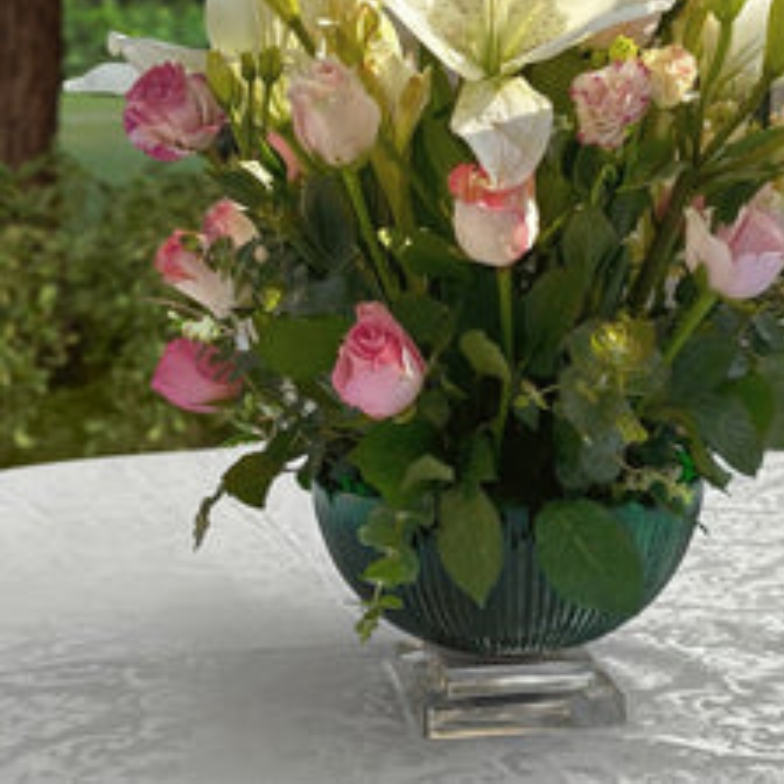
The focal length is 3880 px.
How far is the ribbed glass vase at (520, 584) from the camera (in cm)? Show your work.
Opposite edges: (314, 517), (699, 522)
Real size ≈ 20.9 cm
Size in pixels = √((699 - 314)² + (522 - 517)²) = 385 px
Distance = focal length · real size / size in pixels = 3880 · 20.9 / 385 = 210.6 cm
